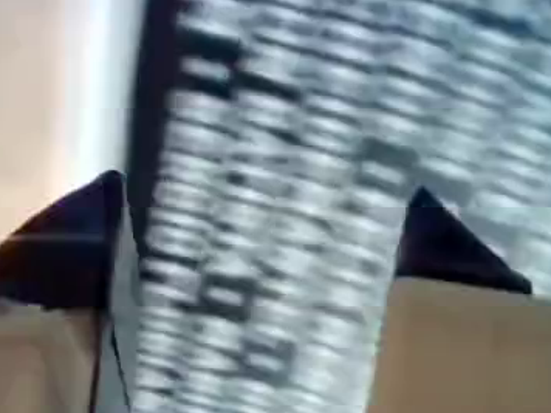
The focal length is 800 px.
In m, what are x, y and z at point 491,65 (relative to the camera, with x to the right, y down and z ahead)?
(0.138, -0.090, 0.528)

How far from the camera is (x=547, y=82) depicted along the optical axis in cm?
52.9

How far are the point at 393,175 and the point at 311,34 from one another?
0.113 meters

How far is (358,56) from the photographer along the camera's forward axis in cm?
53.4

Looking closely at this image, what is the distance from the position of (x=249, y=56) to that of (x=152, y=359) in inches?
10.58

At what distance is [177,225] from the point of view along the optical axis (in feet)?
1.963

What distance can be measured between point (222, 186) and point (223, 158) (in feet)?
0.071

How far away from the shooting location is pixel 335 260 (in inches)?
23.53

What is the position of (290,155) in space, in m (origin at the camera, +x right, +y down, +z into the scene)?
(0.010, -0.035, 0.567)

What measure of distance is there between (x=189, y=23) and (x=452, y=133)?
19.0cm

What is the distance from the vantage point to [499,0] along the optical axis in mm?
512

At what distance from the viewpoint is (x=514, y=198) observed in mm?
563

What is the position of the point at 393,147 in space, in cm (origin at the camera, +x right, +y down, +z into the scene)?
(8.1, -4.0, 55.7)

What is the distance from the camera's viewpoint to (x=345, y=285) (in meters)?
0.605

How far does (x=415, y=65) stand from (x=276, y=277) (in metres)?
0.187

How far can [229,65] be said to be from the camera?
0.544 metres

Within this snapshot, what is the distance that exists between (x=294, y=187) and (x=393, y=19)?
0.437 feet

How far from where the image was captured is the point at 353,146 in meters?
0.559
